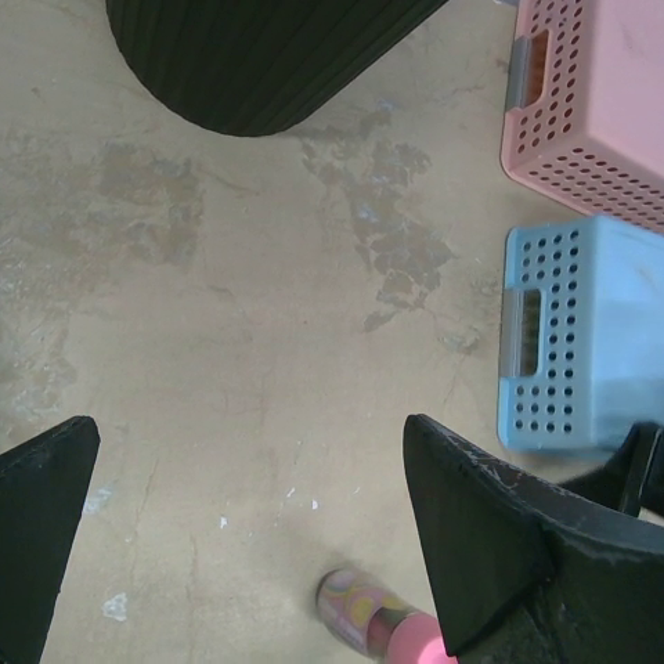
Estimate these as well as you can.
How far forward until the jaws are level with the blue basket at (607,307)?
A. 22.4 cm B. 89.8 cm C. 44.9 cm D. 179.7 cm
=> A.
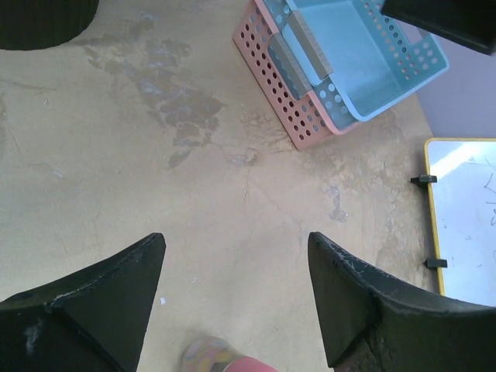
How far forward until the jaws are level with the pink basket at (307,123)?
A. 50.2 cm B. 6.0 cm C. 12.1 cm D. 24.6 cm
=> D.
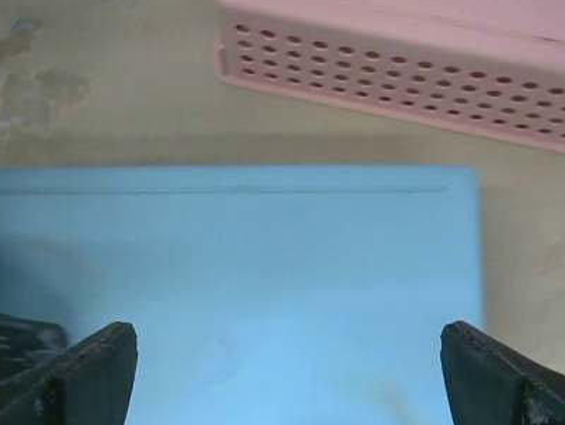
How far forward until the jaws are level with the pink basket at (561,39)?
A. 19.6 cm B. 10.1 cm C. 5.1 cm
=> A.
